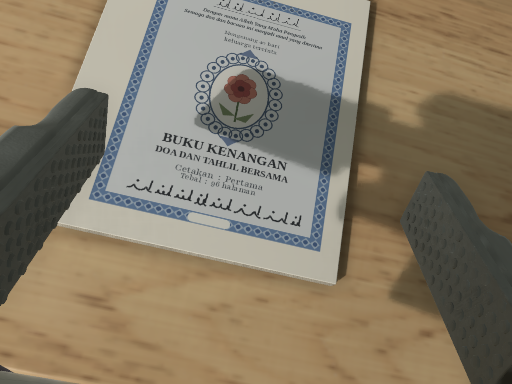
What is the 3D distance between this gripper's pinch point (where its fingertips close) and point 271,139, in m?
0.050

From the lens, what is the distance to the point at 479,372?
0.100 meters

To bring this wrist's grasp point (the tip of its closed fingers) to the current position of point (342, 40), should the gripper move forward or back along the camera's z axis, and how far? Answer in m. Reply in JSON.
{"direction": "forward", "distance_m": 0.072}

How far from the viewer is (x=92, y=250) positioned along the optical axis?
17.1 centimetres

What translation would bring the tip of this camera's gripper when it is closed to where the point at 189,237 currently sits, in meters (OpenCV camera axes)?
(-0.030, 0.028, 0.027)

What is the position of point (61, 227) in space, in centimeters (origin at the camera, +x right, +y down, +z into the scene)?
(-7.7, 1.4, 17.2)

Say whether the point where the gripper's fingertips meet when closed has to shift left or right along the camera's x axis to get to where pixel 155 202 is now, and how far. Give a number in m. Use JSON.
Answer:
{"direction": "left", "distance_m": 0.044}

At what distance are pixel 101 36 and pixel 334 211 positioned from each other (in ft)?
0.424

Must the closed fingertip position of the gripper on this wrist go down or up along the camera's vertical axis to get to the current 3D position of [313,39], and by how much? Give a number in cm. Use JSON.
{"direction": "up", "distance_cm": 6.5}

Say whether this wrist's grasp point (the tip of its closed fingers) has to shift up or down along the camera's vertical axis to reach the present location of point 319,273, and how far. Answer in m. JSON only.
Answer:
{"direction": "down", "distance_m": 0.043}

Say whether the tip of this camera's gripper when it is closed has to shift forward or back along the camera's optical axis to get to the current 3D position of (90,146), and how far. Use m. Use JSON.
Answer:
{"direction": "back", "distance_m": 0.020}

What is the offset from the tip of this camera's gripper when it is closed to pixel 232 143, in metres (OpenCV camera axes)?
(-0.013, -0.011, 0.044)

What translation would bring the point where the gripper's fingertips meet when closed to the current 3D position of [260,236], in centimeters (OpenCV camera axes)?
(-0.1, 2.8, 3.2)

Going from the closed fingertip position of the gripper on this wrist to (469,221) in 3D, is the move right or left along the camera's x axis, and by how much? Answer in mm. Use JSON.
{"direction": "right", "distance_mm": 57}

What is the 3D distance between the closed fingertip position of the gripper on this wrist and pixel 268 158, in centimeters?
4.5

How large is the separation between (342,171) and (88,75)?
11.8 cm

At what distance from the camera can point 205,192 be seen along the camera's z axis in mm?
180

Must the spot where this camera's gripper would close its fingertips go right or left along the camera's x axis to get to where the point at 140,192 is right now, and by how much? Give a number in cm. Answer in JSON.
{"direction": "left", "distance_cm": 5.0}

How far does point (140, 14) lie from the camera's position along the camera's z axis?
20.3cm

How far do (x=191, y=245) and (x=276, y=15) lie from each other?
0.400 feet
